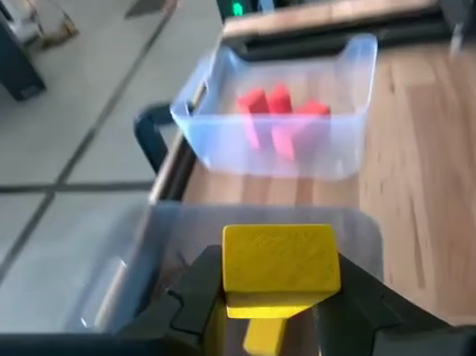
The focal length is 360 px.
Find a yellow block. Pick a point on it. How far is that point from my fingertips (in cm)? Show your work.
Where the fingertips would meet: pixel (269, 265), depth ≈ 11.0 cm
Yellow block: pixel (282, 266), depth ≈ 8.1 cm
Ahead = object depth - fingertip depth = 8.1 - 11.0 = -2.9 cm
Right of the fingertips ≈ 0.0 cm
Down from the fingertips ≈ -0.5 cm
Straight-line distance = sqrt(ahead^2 + right^2 + down^2) = sqrt((-2.9)^2 + 0.0^2 + (-0.5)^2) = 2.9 cm
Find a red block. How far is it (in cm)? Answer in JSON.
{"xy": [296, 137], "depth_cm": 33.5}
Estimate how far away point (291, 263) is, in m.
0.081
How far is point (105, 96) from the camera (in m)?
2.588
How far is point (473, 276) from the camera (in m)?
0.266
